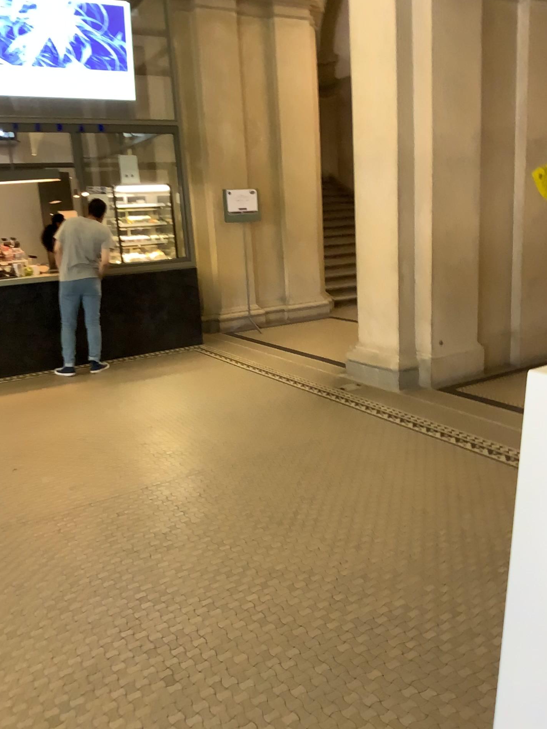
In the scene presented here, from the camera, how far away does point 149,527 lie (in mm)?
2975

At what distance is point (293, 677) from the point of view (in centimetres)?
195

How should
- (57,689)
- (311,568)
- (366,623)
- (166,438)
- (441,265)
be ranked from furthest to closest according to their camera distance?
(441,265), (166,438), (311,568), (366,623), (57,689)

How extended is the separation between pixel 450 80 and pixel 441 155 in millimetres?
523

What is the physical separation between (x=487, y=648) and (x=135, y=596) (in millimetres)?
1308

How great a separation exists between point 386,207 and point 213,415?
2119mm

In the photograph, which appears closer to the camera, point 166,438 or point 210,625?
point 210,625

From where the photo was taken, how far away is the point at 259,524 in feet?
9.65

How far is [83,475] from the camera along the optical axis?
144 inches

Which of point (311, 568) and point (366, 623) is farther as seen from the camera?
point (311, 568)

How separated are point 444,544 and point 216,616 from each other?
1.03 metres

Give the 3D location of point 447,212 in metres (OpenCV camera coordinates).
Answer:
(1.33, -1.16, 4.74)

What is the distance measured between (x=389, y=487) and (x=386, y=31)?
3386 millimetres

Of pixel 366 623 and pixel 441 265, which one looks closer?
pixel 366 623

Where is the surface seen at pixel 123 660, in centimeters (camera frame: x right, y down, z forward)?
(-51, 100, 209)

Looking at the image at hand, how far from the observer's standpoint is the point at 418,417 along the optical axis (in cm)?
426

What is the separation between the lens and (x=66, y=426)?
4590mm

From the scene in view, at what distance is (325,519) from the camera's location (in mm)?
2959

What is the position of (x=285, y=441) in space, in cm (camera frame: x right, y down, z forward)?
(8, 50, 402)

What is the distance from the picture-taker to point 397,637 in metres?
2.11

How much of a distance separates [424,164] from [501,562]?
3206 mm

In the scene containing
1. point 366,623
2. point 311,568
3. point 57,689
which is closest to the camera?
point 57,689

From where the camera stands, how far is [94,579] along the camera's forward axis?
2.56 m
